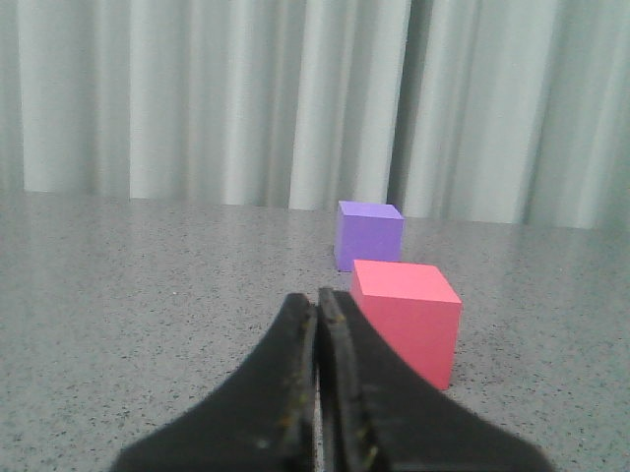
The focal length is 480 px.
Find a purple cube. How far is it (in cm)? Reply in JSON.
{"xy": [368, 226], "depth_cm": 47.7}
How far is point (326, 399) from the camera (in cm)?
10.3
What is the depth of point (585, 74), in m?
0.726
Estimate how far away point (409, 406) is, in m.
0.069
